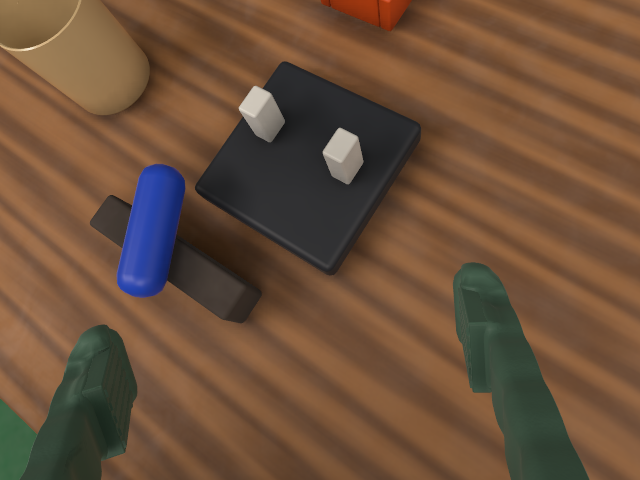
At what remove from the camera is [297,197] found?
44.9 cm

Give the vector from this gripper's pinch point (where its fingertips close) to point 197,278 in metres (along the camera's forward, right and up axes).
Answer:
(0.252, -0.107, -0.002)

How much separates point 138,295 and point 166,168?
0.12 m

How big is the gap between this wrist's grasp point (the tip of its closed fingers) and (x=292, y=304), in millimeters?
287

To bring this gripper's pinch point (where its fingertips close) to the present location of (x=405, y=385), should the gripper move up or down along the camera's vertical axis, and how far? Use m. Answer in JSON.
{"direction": "down", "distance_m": 0.102}

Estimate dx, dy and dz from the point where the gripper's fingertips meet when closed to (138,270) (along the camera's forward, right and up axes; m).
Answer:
(0.220, -0.151, 0.008)

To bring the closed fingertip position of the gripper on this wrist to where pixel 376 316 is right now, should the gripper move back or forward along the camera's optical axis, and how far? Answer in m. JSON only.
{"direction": "forward", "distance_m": 0.265}

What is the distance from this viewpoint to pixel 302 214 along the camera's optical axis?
1.453 feet

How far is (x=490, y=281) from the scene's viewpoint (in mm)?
154

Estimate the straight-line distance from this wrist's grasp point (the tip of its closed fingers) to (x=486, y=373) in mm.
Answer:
72

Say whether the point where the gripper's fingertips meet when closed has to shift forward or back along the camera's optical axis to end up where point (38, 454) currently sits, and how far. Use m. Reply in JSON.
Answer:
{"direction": "back", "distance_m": 0.063}

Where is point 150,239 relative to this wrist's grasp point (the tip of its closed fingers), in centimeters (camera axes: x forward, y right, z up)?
(22.7, -14.3, 3.5)

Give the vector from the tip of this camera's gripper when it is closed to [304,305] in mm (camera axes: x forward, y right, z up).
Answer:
(282, -5, -32)

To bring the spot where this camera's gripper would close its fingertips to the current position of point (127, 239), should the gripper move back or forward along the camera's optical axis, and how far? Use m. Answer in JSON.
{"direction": "forward", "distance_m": 0.231}

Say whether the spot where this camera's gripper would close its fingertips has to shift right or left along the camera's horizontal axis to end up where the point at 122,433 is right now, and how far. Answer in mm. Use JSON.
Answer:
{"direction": "left", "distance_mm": 51}

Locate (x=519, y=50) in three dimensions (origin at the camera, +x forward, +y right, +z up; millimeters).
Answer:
(482, 217, 206)

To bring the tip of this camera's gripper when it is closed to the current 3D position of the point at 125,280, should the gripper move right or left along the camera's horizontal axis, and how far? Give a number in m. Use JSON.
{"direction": "left", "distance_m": 0.162}

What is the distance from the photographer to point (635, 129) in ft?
1.44

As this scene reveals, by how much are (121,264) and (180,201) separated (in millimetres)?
80

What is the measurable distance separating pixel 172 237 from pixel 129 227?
0.127 feet
